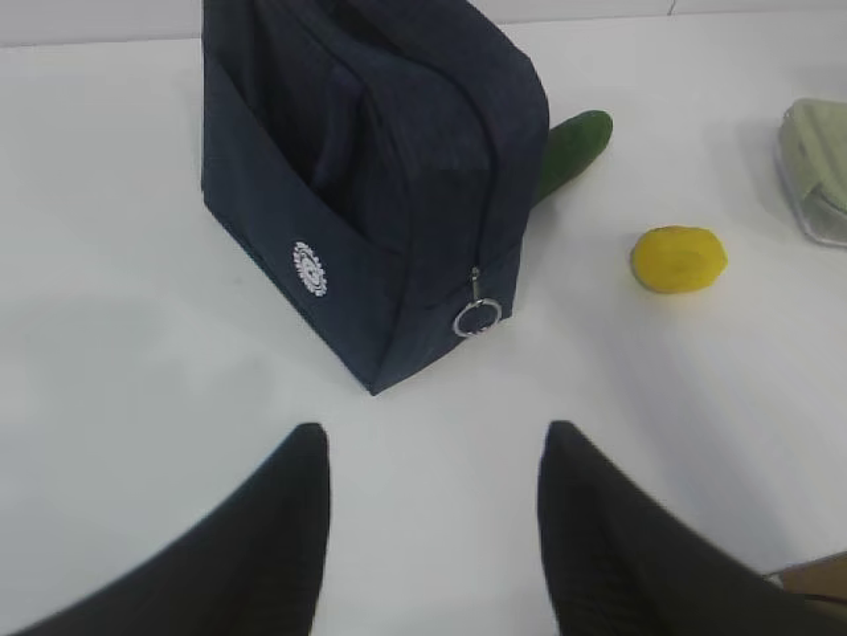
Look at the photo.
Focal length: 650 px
Q: Is the lemon near [679, 260] inside a full-height crop that spans from the image's left edge to the gripper?
A: no
Q: Someone sees this photo directly on a screen. Which half, right or left, should they look at to find the lemon near [679, 260]?
A: right
